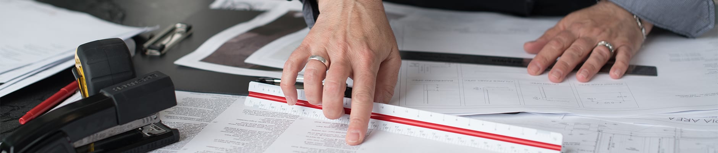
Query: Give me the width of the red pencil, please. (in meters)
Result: about 0.009m
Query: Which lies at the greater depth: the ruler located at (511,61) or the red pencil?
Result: the ruler
